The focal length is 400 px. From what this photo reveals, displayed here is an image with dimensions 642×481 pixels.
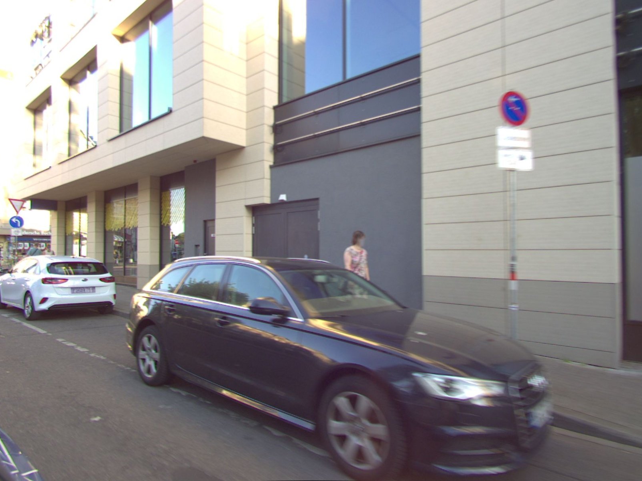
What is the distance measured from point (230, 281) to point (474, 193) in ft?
12.8

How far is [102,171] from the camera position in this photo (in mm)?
12717

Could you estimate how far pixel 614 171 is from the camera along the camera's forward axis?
5.14 m

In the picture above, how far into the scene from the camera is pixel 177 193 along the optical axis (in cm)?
1286

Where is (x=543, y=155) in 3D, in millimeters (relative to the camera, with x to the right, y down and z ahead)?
(2524, -941, 4588)

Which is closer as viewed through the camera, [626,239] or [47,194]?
[626,239]

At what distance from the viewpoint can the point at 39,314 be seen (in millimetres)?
8786

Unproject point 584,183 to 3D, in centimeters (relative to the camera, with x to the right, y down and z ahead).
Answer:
(346, -73, 533)

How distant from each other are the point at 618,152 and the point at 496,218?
1.64 m

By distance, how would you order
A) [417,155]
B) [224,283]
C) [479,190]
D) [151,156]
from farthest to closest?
1. [151,156]
2. [417,155]
3. [479,190]
4. [224,283]

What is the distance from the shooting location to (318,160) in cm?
868

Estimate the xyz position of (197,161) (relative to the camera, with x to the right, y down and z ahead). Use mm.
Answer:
(-3545, -2200, 11419)

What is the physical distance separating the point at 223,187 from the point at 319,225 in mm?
3300

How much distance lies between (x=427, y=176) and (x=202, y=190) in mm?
7038

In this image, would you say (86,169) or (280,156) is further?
(86,169)

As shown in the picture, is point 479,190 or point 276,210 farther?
point 276,210

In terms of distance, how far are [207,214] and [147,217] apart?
357 cm

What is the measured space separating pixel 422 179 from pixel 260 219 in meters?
4.46

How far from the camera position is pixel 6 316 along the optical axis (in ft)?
31.5

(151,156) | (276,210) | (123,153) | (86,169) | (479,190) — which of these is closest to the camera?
(479,190)

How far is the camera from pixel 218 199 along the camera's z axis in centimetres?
1063

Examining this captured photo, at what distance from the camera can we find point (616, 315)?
509 centimetres

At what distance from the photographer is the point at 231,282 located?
572cm
